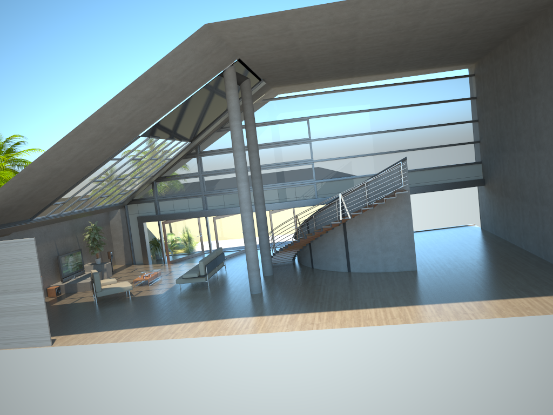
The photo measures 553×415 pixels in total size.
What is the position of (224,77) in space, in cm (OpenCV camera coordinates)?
(-156, -390, 1430)

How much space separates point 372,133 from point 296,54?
691cm

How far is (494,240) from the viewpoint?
61.1ft

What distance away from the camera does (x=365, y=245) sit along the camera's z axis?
15.7 meters

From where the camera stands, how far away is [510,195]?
1733 cm

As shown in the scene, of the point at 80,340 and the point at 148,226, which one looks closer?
the point at 80,340

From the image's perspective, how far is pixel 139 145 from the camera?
15.6 meters

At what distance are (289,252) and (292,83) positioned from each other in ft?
23.1

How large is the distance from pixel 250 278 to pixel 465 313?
6408 mm

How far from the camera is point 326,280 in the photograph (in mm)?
15434

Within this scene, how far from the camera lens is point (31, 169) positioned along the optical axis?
11.9 meters

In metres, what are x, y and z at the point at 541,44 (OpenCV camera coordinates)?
(7.44, -4.58, 13.46)

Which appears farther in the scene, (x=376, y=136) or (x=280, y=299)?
(x=376, y=136)

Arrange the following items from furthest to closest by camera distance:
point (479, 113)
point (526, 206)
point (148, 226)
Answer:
point (148, 226)
point (479, 113)
point (526, 206)

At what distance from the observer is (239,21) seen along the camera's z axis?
1078cm

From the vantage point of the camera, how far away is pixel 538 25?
44.4ft

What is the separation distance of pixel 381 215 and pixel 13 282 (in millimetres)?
10633

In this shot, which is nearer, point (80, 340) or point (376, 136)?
point (80, 340)

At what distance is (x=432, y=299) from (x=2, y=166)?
21.8m

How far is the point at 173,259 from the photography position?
2193 cm

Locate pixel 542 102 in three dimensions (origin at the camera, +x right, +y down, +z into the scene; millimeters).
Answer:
(7660, -3010, 13793)

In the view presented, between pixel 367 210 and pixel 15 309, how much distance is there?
10429 millimetres

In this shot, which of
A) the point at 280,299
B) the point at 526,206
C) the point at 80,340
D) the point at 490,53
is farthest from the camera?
the point at 490,53
